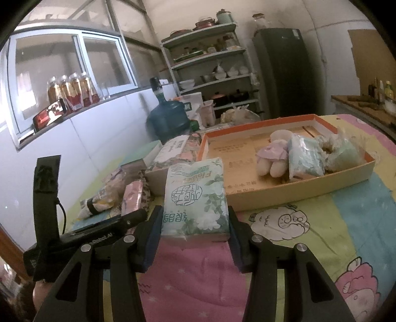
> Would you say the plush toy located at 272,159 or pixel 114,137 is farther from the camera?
pixel 114,137
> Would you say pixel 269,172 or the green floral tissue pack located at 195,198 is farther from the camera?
pixel 269,172
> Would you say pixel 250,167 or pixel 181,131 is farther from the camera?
pixel 181,131
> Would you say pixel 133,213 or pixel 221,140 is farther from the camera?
pixel 221,140
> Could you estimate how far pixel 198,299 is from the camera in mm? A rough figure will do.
107 millimetres
